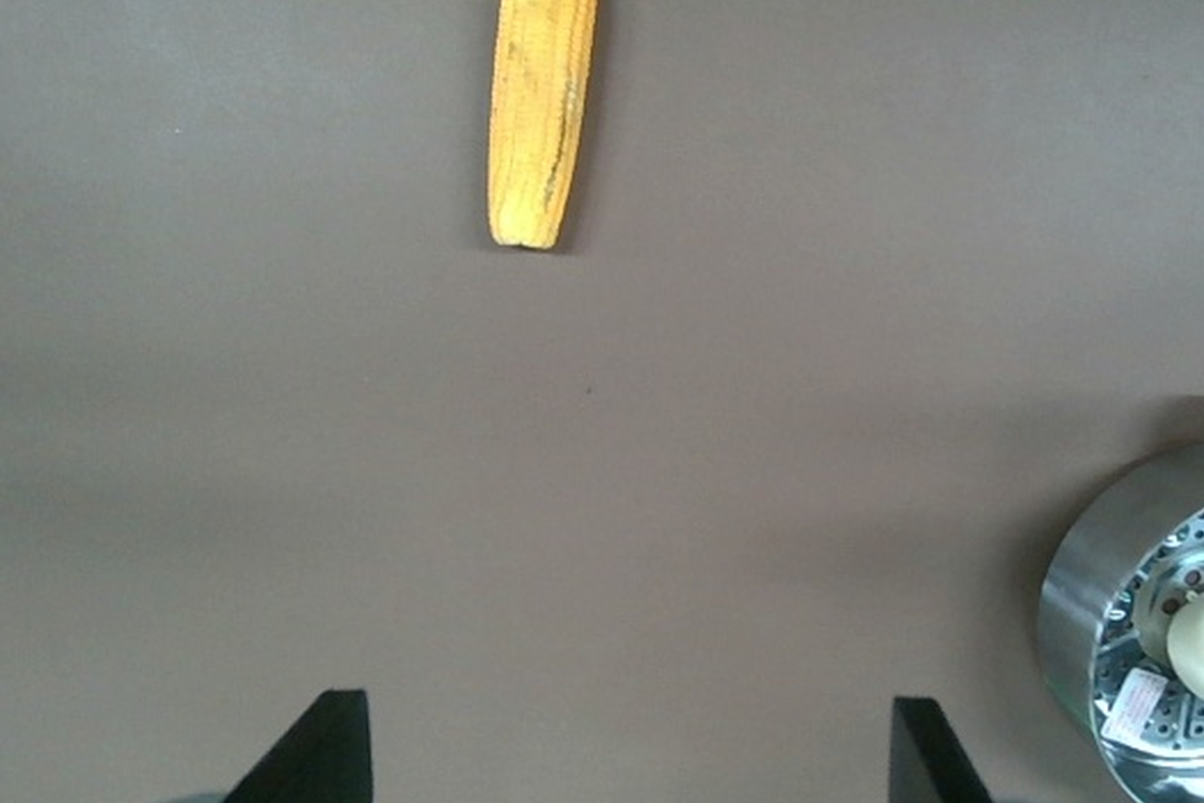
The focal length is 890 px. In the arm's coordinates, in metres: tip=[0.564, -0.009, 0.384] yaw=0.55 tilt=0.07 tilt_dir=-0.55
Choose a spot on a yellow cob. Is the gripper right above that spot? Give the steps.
Yellow cob: pixel (545, 12)
Spot straight below the gripper: (651, 378)
Error right in the image ≈ -0.049 m
Error up in the image ≈ 0.201 m
Image right, in the arm's axes = (cos(yaw), sin(yaw)) = (cos(0.55), sin(0.55)) = (0.853, 0.523)
Image up, in the arm's axes = (-sin(yaw), cos(yaw)) = (-0.523, 0.853)
Move = error right × image right + error up × image up = -0.049 × (0.853, 0.523) + 0.201 × (-0.523, 0.853) = (-0.147, 0.146) m
Target = tip + move = (0.564, -0.009) + (-0.147, 0.146) = (0.417, 0.137) m
Length of the move = √((-0.147)² + 0.146²) = 0.207 m
Lined up (within 0.02 m)? 0.207 ≥ 0.02, so no
